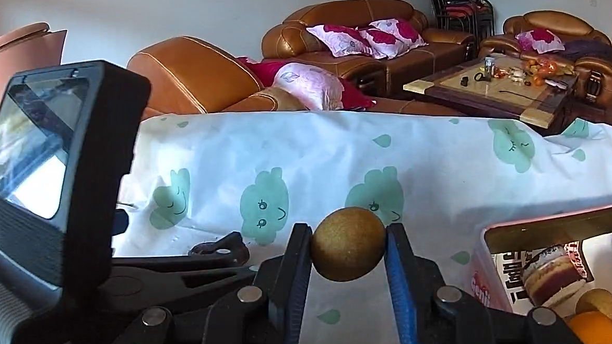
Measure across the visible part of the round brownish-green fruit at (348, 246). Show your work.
True size ≈ 2.7 cm
Endpoints: (348, 207), (348, 280)
Apparent size = 280 − 207 = 73 px
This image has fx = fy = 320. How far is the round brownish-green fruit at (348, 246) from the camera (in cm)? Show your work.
Depth = focal length × true size ÷ apparent size = 320 × 2.7 ÷ 73 = 11.8 cm
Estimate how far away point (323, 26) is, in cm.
235.6
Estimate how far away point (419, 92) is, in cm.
158.3
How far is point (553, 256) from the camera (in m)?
0.153
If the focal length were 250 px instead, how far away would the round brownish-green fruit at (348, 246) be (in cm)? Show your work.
Depth = focal length × true size ÷ apparent size = 250 × 2.7 ÷ 73 = 9.2 cm
